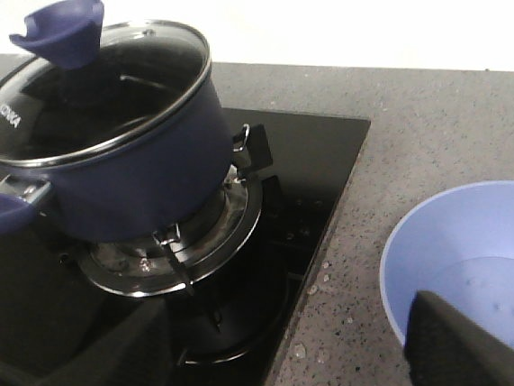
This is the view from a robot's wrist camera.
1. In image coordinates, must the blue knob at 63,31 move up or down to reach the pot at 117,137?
down
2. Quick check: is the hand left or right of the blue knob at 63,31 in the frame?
right
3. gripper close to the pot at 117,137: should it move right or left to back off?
right
